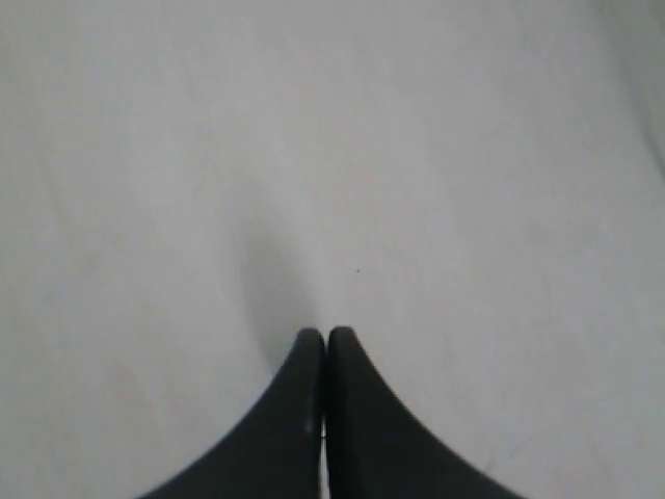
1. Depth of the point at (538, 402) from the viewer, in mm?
approximately 275 millimeters
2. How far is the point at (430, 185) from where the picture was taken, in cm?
approximately 29.3 centimeters
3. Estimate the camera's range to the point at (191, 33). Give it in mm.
approximately 280 millimeters
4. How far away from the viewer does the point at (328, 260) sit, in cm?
approximately 26.7 centimeters
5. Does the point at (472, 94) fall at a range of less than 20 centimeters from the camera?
no
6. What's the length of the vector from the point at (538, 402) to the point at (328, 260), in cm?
approximately 13.6 centimeters
